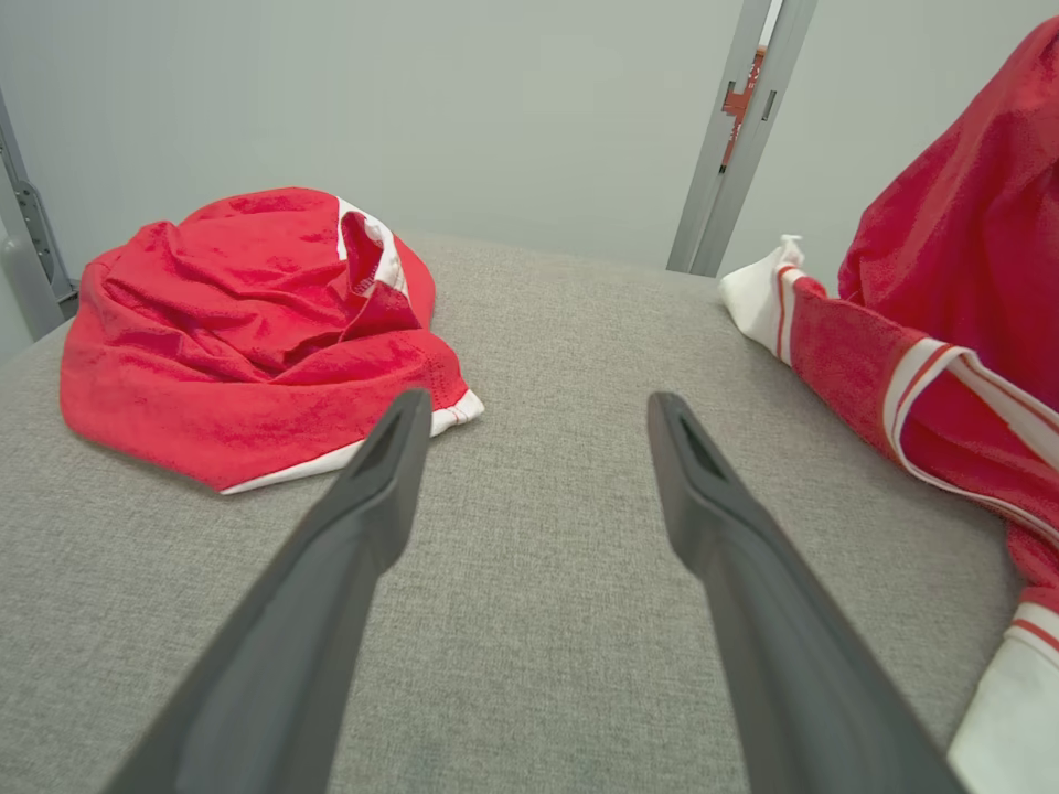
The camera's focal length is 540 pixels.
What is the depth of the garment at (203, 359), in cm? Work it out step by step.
Real span ~ 20.6 cm
Edge pixels: (63, 408), (433, 281)
Span in pixels = sqrt((433 - 63)**2 + (408 - 281)**2) = 391 px
Distance = focal length * real span / span in pixels = 540 * 20.6 / 391 = 28.5 cm
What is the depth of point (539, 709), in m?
0.173
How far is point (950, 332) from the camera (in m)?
0.245
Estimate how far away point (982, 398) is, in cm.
22.3
